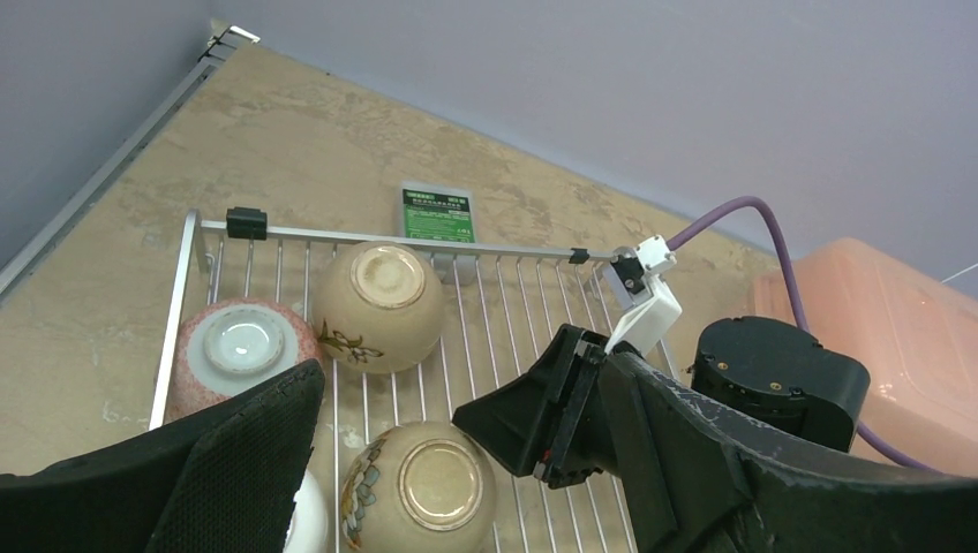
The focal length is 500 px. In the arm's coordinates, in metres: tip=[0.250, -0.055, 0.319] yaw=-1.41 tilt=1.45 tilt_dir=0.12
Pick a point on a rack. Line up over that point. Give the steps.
Rack: at (534, 290)
Spot straight below the gripper: (363, 505)
Gap right in the picture ~ 0.170 m
Gap up in the picture ~ 0.259 m
Picture right, in the arm's axes = (cos(yaw), sin(yaw)) = (cos(-1.41), sin(-1.41)) = (0.160, -0.987)
Picture up, in the arm's axes = (-sin(yaw), cos(yaw)) = (0.987, 0.160)
Move = gap right * picture right + gap up * picture up = 0.170 * (0.160, -0.987) + 0.259 * (0.987, 0.160) = (0.283, -0.126) m
Target = tip + move = (0.250, -0.055) + (0.283, -0.126) = (0.533, -0.181) m
Length of the move = sqrt(0.283**2 + (-0.126)**2) = 0.310 m
Lined up before the move (within 0.02 m)? 0.310 >= 0.02, so no
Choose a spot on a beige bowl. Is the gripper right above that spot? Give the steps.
Beige bowl: at (419, 484)
Spot straight below the gripper: (363, 505)
Gap right in the picture ~ 0.032 m
Gap up in the picture ~ 0.012 m
Picture right, in the arm's axes = (cos(yaw), sin(yaw)) = (cos(-1.41), sin(-1.41)) = (0.160, -0.987)
Picture up, in the arm's axes = (-sin(yaw), cos(yaw)) = (0.987, 0.160)
Move = gap right * picture right + gap up * picture up = 0.032 * (0.160, -0.987) + 0.012 * (0.987, 0.160) = (0.017, -0.030) m
Target = tip + move = (0.250, -0.055) + (0.017, -0.030) = (0.267, -0.085) m
Length of the move = sqrt(0.017**2 + (-0.030)**2) = 0.034 m
Lined up (within 0.02 m)? 0.034 >= 0.02, so no
